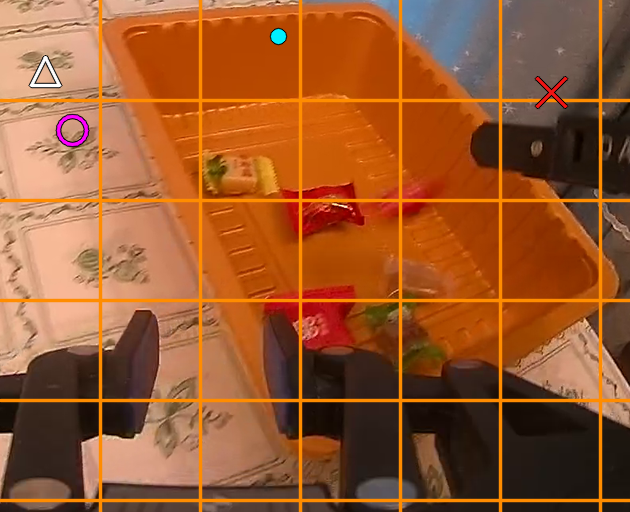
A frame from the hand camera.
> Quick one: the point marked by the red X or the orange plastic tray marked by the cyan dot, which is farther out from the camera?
point marked by the red X
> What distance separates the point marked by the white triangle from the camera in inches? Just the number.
14.0
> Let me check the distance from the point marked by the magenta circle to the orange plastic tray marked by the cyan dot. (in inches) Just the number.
5.9
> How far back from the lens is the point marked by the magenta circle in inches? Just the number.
13.3
